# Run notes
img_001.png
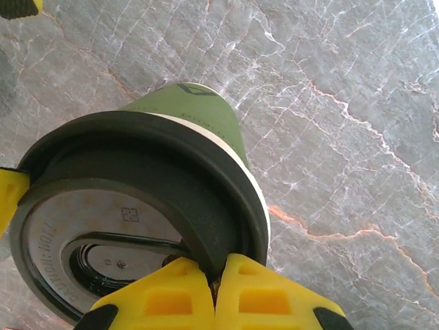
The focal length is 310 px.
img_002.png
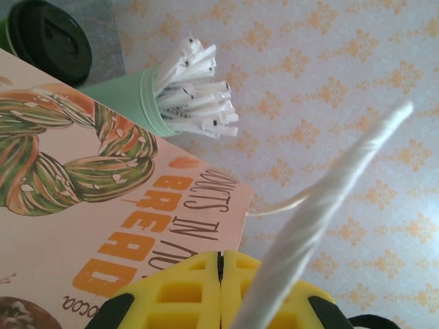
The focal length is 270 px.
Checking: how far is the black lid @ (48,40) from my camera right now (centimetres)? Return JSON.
{"estimate_cm": 25.7}
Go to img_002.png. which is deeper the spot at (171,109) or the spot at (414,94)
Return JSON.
{"estimate": "spot at (414,94)"}
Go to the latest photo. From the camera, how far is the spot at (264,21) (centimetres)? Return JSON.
{"estimate_cm": 54.4}
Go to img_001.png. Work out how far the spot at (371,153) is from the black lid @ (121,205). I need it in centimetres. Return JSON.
{"estimate_cm": 16.8}
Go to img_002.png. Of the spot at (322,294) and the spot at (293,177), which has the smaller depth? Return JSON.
{"estimate": "spot at (322,294)"}
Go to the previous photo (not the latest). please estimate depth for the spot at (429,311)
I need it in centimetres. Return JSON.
{"estimate_cm": 24.7}
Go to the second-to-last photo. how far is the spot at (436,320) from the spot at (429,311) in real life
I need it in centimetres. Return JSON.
{"estimate_cm": 1.1}
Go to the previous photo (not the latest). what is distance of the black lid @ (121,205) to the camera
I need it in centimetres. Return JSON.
{"estimate_cm": 8.2}
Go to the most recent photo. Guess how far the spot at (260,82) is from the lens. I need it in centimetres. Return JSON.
{"estimate_cm": 56.4}
